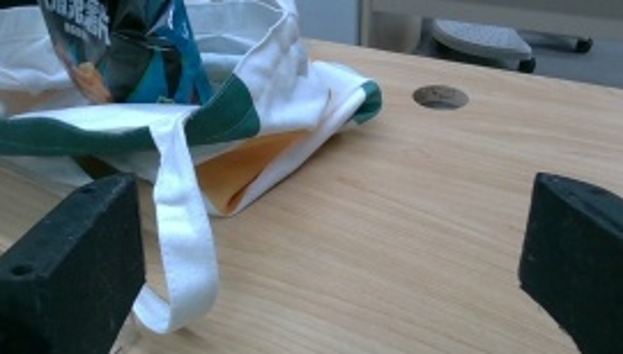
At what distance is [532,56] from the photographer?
6.068ft

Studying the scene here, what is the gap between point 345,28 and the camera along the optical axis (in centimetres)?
158.6

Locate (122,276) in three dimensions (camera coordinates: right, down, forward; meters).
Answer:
(-0.034, 0.018, 0.088)

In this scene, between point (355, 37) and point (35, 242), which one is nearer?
point (35, 242)

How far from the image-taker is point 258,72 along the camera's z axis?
1.008ft

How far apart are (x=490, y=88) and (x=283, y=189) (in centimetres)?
24.4

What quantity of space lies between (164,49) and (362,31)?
1359mm

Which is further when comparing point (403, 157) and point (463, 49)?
point (463, 49)

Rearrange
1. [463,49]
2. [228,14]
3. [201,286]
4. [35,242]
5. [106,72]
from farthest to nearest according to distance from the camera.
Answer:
[463,49] > [228,14] > [106,72] > [201,286] > [35,242]

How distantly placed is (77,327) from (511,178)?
1.113ft

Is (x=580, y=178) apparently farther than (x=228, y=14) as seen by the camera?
No

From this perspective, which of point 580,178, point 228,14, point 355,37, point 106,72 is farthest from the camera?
point 355,37

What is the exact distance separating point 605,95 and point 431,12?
3.602ft

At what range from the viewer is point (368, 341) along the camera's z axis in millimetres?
252

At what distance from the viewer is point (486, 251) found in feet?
0.99

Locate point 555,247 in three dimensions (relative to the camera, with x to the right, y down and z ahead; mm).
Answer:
(44, 13, 92)

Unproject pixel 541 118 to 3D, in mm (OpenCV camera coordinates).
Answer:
(194, -50, 430)

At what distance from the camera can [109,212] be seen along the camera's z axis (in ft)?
0.27

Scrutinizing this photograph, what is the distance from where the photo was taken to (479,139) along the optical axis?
40.5 centimetres

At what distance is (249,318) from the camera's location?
26.3 centimetres

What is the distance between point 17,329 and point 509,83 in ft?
1.61

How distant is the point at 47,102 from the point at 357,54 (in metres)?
0.33

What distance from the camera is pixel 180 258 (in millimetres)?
218
